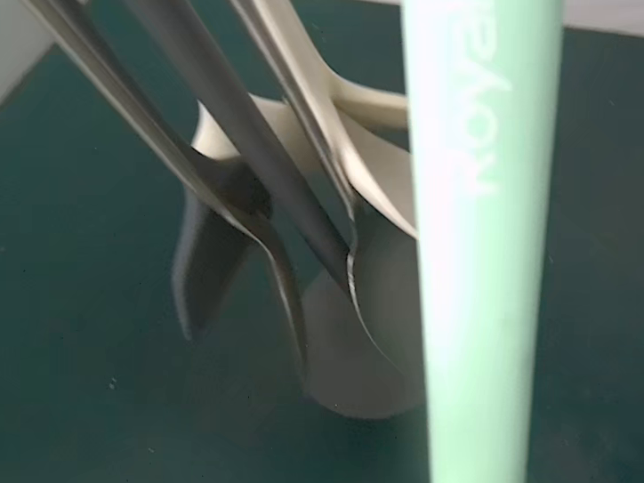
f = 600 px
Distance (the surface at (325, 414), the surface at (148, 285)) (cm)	22
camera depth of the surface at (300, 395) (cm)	45
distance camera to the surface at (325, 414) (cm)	43
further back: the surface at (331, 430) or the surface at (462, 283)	surface at (331, 430)
